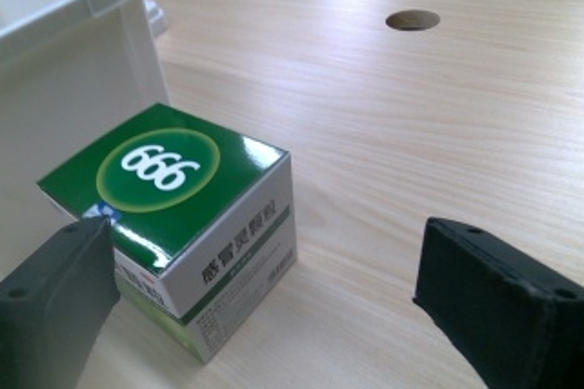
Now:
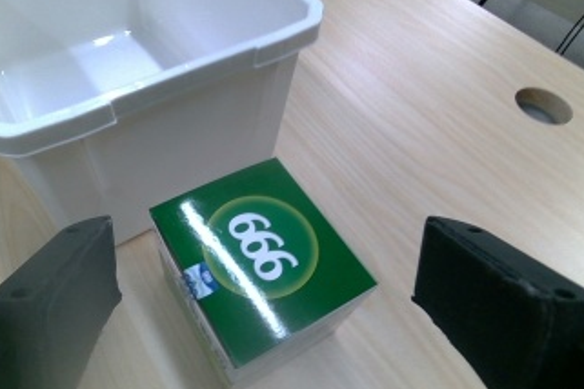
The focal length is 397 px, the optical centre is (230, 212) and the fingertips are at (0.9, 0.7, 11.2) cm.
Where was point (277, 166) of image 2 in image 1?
[160, 107]
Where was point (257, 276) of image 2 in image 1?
[160, 190]
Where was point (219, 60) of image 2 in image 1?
[51, 12]
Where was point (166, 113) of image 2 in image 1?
[20, 83]
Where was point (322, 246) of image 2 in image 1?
[222, 145]
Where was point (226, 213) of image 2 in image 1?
[116, 156]
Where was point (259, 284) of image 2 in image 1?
[163, 196]
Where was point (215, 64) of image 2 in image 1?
[48, 16]
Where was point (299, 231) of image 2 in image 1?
[195, 142]
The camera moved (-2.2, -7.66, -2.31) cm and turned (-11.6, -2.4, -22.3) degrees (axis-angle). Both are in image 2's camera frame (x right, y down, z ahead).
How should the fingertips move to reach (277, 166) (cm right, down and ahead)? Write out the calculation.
In image 1: (160, 107)
Lens distortion: small
Corrected for the turn = (160, 107) rotated by (11.6, 2.4, 22.3) degrees = (236, 0)
Disparity in y = 0 - 166 = -166 px
Pixels from centre = 0 - 212 = -212 px
Depth = (focal length · move down - pixels from centre · move ahead) / disparity = (397 · (-7.66) - (-212) · (-2.31)) / (-166) = (-3041.02 - 489.72) / (-166) = -3530.74 / (-166) = 21.3 cm
Right of the camera = (x - centre x) · depth / focal length = (277 - 230) · 21.3 / 397 = 2.5 cm
Down from the camera = (y - centre y) · depth / focal length = (166 - 212) · 21.3 / 397 = -2.5 cm
Offset = (right, down, depth) - fingertips = (2.5, -2.5, 21.3) - (0.9, 0.7, 11.2) = (1.6, -3.2, 10.1) cm
Would the fingertips close on that exact spot? no
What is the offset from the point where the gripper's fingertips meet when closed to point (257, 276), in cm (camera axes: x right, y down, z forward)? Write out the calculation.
In image 1: (160, 190)
Lens distortion: small
Corrected for the turn = (160, 190) rotated by (11.6, 2.4, 22.3) degrees = (204, 87)
Disparity in y = 87 - 276 = -189 px
Pixels from centre = 87 - 212 = -125 px
Depth = (focal length · move down - pixels from centre · move ahead) / disparity = (397 · (-7.66) - (-125) · (-2.31)) / (-189) = (-3041.02 - 288.75) / (-189) = -3329.77 / (-189) = 17.6 cm
Right of the camera = (x - centre x) · depth / focal length = (257 - 230) · 17.6 / 397 = 1.2 cm
Down from the camera = (y - centre y) · depth / focal length = (276 - 212) · 17.6 / 397 = 2.8 cm
Offset = (right, down, depth) - fingertips = (1.2, 2.8, 17.6) - (0.9, 0.7, 11.2) = (0.3, 2.1, 6.4) cm
Would the fingertips close on that exact spot? no
